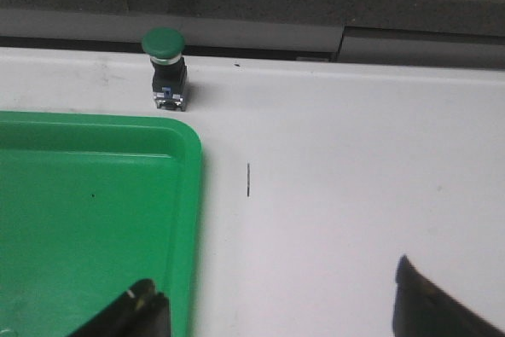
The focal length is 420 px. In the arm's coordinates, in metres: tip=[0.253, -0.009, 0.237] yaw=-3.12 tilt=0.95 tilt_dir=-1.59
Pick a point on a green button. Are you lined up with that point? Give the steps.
Green button: pixel (162, 43)
Spot straight below the gripper: below the image
Error right in the image ≈ -0.093 m
Error up in the image ≈ 0.283 m
Image right, in the arm's axes = (cos(yaw), sin(yaw)) = (cos(-3.12), sin(-3.12)) = (-1.000, -0.022)
Image up, in the arm's axes = (-sin(yaw), cos(yaw)) = (0.022, -1.000)
Move = error right × image right + error up × image up = -0.093 × (-1.000, -0.022) + 0.283 × (0.022, -1.000) = (0.099, -0.281) m
New position = tip + move = (0.253, -0.009) + (0.099, -0.281) = (0.352, -0.290) m
Distance to move = √(0.099² + (-0.281)²) = 0.298 m
Lined up (within 0.02 m)? 0.298 ≥ 0.02, so no
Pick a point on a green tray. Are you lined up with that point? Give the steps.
Green tray: pixel (99, 190)
Spot straight below the gripper: below the image
Error right in the image ≈ -0.146 m
Error up in the image ≈ 0.172 m
Image right, in the arm's axes = (cos(yaw), sin(yaw)) = (cos(-3.12), sin(-3.12)) = (-1.000, -0.022)
Image up, in the arm's axes = (-sin(yaw), cos(yaw)) = (0.022, -1.000)
Move = error right × image right + error up × image up = -0.146 × (-1.000, -0.022) + 0.172 × (0.022, -1.000) = (0.150, -0.169) m
New position = tip + move = (0.253, -0.009) + (0.150, -0.169) = (0.403, -0.178) m
Distance to move = √(0.150² + (-0.169)²) = 0.226 m
Lined up (within 0.02 m)? 0.226 ≥ 0.02, so no
